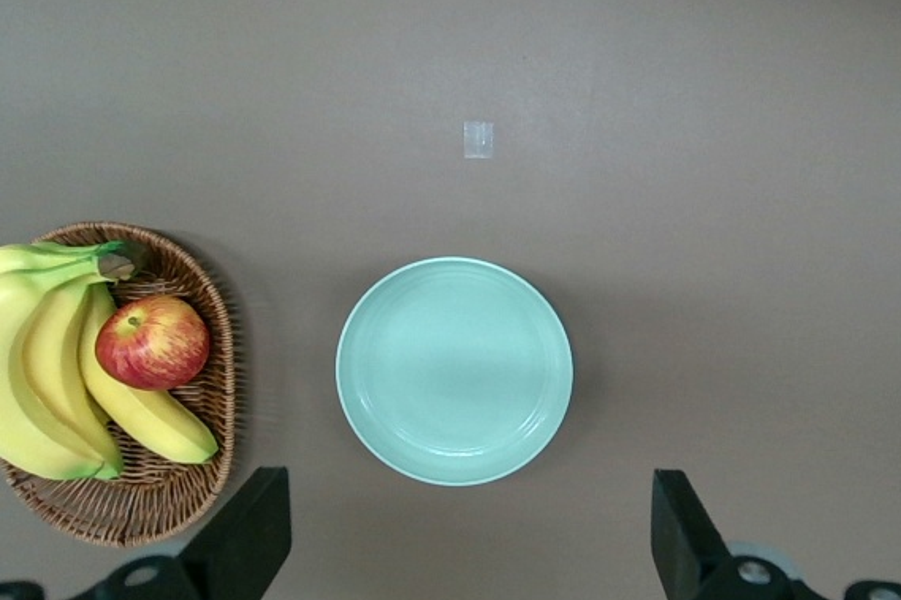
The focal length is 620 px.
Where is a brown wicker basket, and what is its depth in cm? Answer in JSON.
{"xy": [155, 497], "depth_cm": 54.1}
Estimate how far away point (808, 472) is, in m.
0.537
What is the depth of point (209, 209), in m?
0.525
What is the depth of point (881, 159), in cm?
50.6
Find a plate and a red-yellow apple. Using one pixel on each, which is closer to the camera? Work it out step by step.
Plate: pixel (455, 361), depth ≈ 52.9 cm
Red-yellow apple: pixel (152, 345), depth ≈ 46.3 cm
Depths: 46.3 < 52.9
Answer: red-yellow apple
